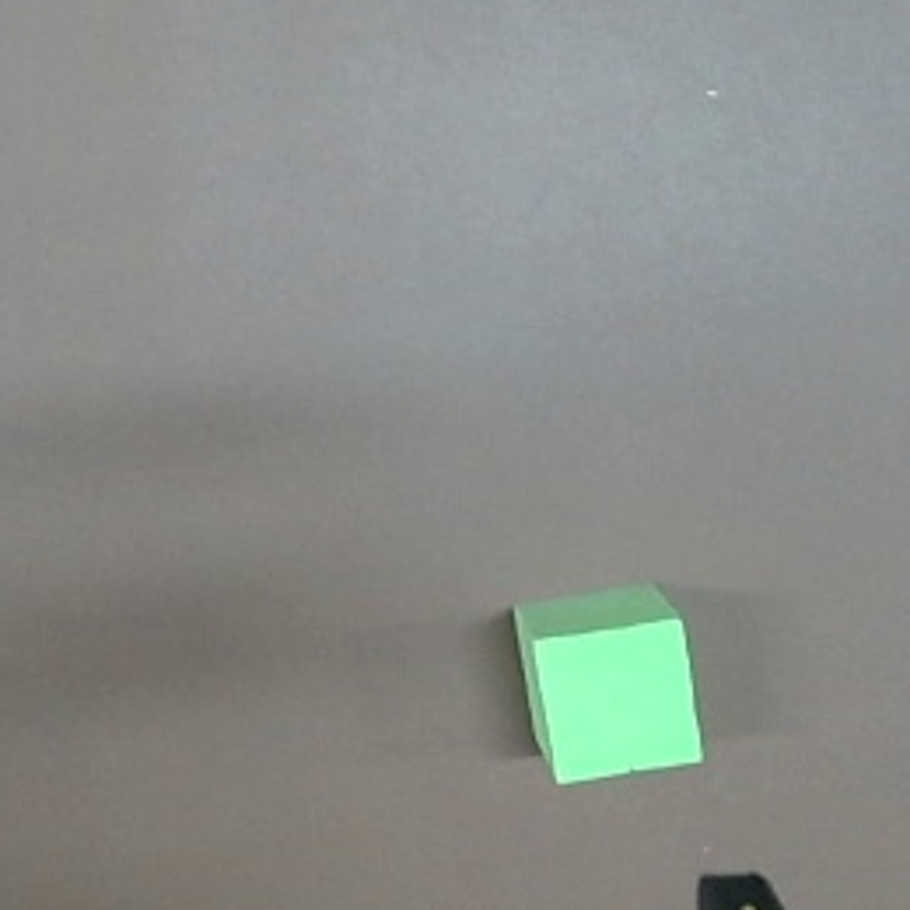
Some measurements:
The green cube less wide than 10 cm?
yes
